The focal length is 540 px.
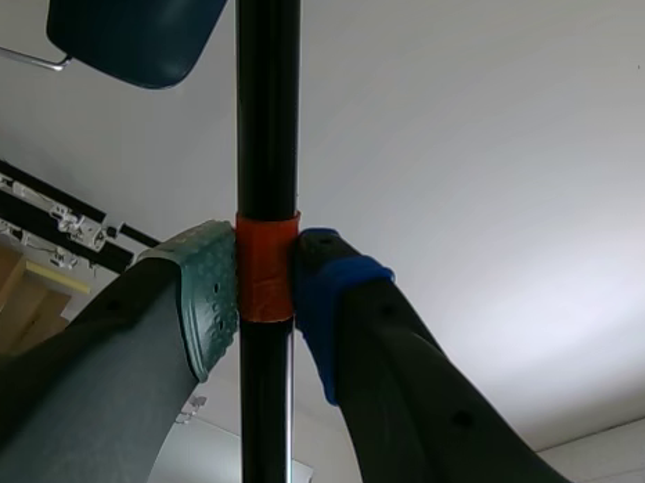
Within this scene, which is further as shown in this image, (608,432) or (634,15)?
(608,432)

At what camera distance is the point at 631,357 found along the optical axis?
1597mm

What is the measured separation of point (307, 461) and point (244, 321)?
8.259 ft

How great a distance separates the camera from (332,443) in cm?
251.3

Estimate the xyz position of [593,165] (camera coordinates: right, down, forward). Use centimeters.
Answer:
(57.1, -16.1, 113.9)

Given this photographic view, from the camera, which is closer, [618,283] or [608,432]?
[618,283]

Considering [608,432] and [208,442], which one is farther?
[208,442]

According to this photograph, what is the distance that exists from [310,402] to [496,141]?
63.14 inches

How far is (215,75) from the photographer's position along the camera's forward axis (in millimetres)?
1221

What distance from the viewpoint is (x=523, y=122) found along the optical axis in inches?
43.48

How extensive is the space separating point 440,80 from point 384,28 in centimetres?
15.7

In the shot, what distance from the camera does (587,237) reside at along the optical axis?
1301mm

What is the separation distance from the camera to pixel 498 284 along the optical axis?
4.970 ft

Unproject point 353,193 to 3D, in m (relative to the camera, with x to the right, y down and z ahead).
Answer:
(0.080, -0.125, 1.401)

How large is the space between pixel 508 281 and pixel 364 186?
495 millimetres

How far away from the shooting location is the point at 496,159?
3.922ft

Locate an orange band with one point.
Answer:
[267,270]

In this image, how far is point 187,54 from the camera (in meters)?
0.900
